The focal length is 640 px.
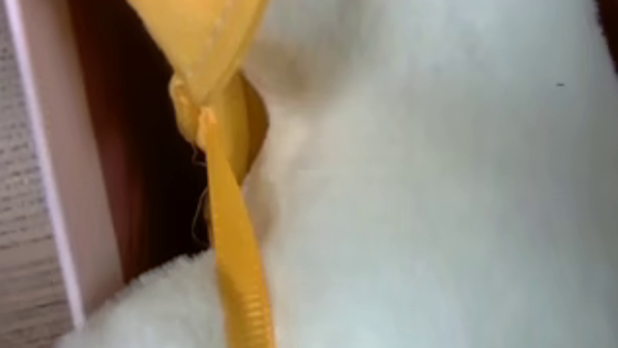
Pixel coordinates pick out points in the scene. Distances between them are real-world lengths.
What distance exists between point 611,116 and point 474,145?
18 millimetres

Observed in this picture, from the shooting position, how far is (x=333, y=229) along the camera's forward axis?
0.071 meters

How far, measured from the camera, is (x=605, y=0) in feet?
0.501

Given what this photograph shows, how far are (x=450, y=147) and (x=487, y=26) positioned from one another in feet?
0.049

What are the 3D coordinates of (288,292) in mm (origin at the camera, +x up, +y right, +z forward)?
(-13, -2, 71)

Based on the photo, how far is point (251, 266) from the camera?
0.236 ft

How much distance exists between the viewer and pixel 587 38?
0.237 ft

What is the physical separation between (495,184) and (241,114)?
1.25 inches

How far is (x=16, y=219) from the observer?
175 mm

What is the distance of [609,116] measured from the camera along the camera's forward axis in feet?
0.233

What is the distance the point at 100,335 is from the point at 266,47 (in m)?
0.036

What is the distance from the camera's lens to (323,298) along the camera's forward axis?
2.73 inches

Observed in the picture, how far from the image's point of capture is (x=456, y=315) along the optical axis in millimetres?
65

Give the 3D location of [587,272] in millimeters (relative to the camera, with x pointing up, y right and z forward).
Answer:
(-11, 31, 66)

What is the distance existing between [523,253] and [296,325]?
2.6 cm

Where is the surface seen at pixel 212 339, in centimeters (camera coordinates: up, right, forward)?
(-1.8, -1.0, 7.0)

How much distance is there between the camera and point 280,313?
2.78 inches

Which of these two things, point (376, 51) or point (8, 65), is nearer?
point (376, 51)

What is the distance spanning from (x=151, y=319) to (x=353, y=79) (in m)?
0.034

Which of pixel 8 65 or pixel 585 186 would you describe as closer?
pixel 585 186
